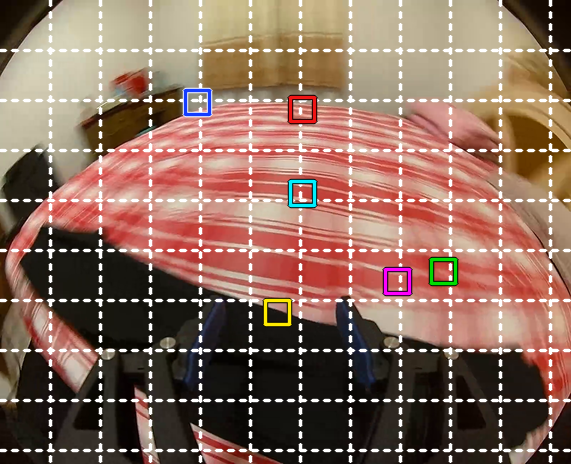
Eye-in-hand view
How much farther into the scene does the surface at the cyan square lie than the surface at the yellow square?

159 millimetres

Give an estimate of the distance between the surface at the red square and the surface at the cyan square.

917 millimetres

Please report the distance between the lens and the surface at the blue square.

2111 millimetres

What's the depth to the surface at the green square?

217 millimetres

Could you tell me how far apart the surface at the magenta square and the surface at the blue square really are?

2806 millimetres

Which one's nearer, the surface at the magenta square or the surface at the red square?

the surface at the magenta square

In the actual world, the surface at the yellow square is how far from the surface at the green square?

212 millimetres

